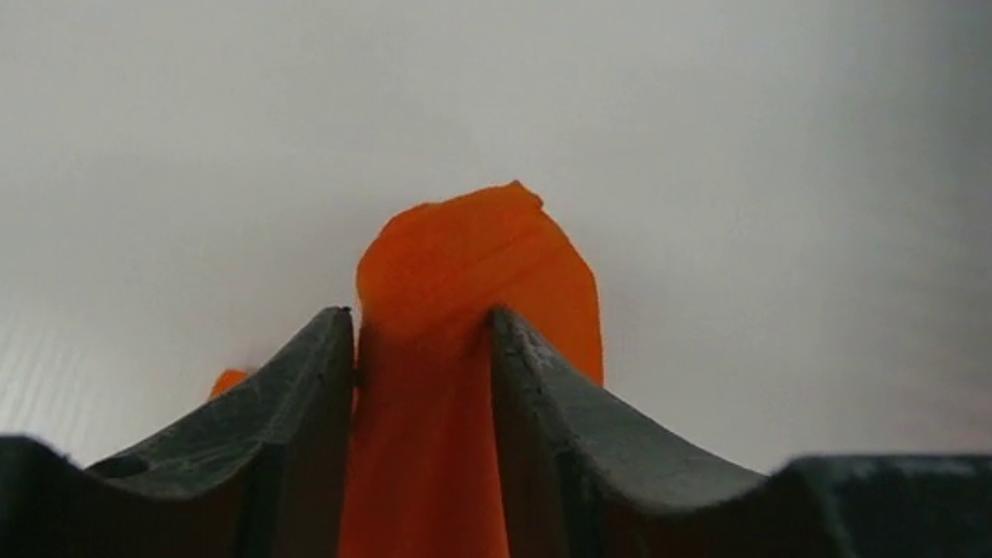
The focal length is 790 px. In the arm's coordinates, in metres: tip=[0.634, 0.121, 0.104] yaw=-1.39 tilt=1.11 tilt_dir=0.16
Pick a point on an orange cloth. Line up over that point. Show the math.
Orange cloth: pixel (473, 254)
Where the gripper would land: (422, 333)
Error right in the picture ≈ 0.010 m
Error up in the picture ≈ 0.015 m
Picture right, in the arm's axes = (cos(yaw), sin(yaw)) = (cos(-1.39), sin(-1.39)) = (0.180, -0.984)
Picture up, in the arm's axes = (-sin(yaw), cos(yaw)) = (0.984, 0.180)
Move = error right × picture right + error up × picture up = 0.010 × (0.180, -0.984) + 0.015 × (0.984, 0.180) = (0.017, -0.007) m
Target = tip + move = (0.634, 0.121) + (0.017, -0.007) = (0.651, 0.114) m
Length of the move = √(0.017² + (-0.007)²) = 0.018 m
Lined up to begin with (within 0.02 m)? 0.018 < 0.02, so yes
